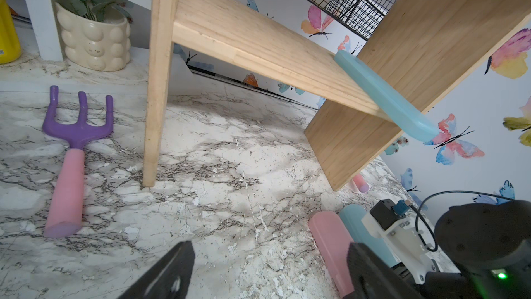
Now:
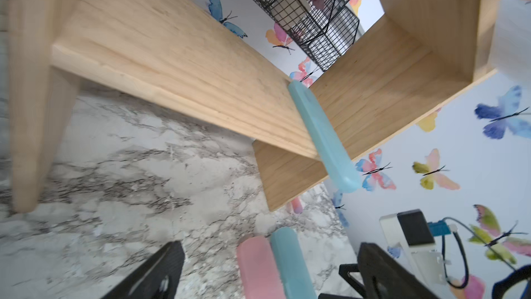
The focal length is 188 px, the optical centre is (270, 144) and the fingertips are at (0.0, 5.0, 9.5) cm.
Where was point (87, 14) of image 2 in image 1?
[184, 8]
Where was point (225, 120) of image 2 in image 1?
[288, 75]
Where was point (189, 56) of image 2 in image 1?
[250, 33]
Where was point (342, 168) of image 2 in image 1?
[412, 115]
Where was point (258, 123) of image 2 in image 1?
[316, 78]
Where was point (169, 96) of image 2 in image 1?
[245, 55]
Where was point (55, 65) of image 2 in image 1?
[174, 40]
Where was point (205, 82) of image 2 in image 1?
[267, 48]
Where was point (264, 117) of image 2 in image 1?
[320, 75]
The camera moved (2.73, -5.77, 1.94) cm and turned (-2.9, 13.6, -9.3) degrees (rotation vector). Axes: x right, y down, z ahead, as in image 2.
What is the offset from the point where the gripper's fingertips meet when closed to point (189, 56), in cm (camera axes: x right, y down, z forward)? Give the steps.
Same point in image 1: (250, 33)
Lens distortion: small
Without the rotation = (250, 33) rotated by (2.9, -13.6, 9.3) degrees = (223, 9)
Disparity in y = 9 - 56 = -47 px
Pixels from centre = 9 - 144 = -135 px
Depth = (focal length · move down - pixels from centre · move ahead) / disparity = (188 · (-5.77) - (-135) · 1.94) / (-47) = (-1084.76 - (-261.9)) / (-47) = -822.86 / (-47) = 17.5 cm
Right of the camera ≈ -7.5 cm
Down from the camera ≈ -7.6 cm
Offset = (right, down, depth) - fingertips = (-7.5, -7.6, 17.5) - (0.0, 5.0, 9.5) = (-7.5, -12.6, 8.0) cm
Between the fingers? no
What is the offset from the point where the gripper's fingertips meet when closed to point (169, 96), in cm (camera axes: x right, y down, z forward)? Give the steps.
Same point in image 1: (245, 55)
Lens distortion: small
Without the rotation = (245, 55) rotated by (2.9, -13.6, 9.3) degrees = (213, 31)
Disparity in y = 31 - 96 = -65 px
Pixels from centre = 31 - 144 = -113 px
Depth = (focal length · move down - pixels from centre · move ahead) / disparity = (188 · (-5.77) - (-113) · 1.94) / (-65) = (-1084.76 - (-219.22)) / (-65) = -865.54 / (-65) = 13.3 cm
Right of the camera ≈ -7.2 cm
Down from the camera ≈ -3.2 cm
Offset = (right, down, depth) - fingertips = (-7.2, -3.2, 13.3) - (0.0, 5.0, 9.5) = (-7.2, -8.2, 3.8) cm
Between the fingers? no
